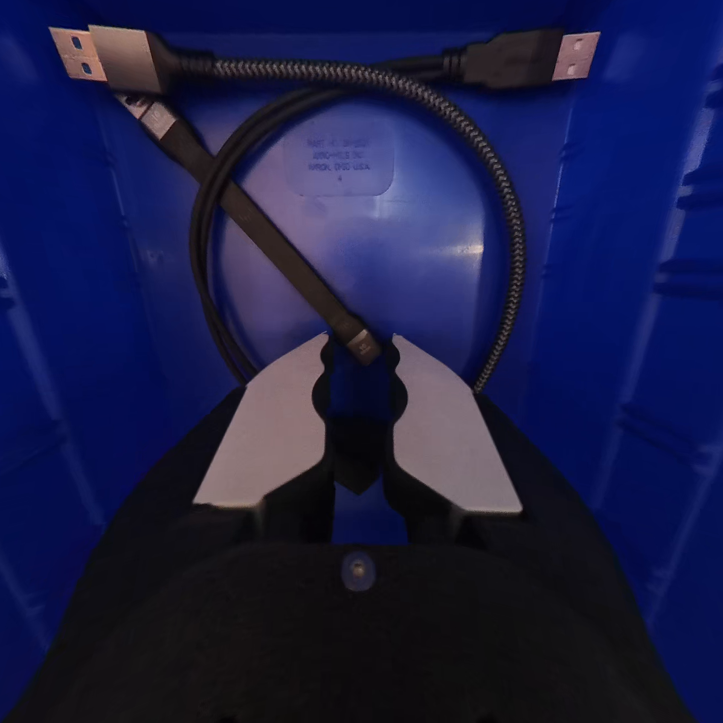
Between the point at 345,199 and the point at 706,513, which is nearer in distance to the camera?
the point at 706,513

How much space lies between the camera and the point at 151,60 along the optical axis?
9.8 centimetres

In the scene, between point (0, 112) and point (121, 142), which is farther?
point (121, 142)

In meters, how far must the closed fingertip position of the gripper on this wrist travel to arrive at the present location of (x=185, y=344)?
0.084

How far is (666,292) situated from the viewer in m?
0.090

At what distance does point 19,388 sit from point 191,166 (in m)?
0.095

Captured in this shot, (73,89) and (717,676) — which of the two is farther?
(73,89)

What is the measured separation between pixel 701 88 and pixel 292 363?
13.6 cm

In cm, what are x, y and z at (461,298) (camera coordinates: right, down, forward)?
(4.7, -2.9, 14.2)

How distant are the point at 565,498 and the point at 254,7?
0.169m

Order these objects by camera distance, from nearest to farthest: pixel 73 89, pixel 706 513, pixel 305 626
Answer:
pixel 305 626 → pixel 706 513 → pixel 73 89

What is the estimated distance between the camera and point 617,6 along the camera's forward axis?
0.322 ft

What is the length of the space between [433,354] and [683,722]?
0.122 metres

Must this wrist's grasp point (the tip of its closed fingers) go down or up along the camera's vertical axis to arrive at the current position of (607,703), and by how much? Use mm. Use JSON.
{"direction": "down", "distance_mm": 53}

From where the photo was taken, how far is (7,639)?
0.090 metres

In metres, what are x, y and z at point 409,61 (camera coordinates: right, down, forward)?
(0.017, -0.107, 0.108)

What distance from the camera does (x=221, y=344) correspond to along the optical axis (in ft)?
0.457

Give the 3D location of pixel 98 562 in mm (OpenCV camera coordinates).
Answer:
(-46, 35, 53)

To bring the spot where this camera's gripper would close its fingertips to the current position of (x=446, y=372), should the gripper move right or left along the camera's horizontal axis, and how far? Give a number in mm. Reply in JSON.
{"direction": "right", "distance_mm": 30}

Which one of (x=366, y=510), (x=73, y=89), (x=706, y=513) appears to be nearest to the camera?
(x=706, y=513)

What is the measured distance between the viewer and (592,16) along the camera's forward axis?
10.4cm

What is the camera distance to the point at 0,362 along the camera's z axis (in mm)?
88

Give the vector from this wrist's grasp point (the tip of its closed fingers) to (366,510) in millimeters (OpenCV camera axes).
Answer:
(3, 98, 36)

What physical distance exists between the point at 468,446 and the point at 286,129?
13.4 cm

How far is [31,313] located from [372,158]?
5.12 inches

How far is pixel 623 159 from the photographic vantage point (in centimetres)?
10.0

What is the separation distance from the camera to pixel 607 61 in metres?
0.103
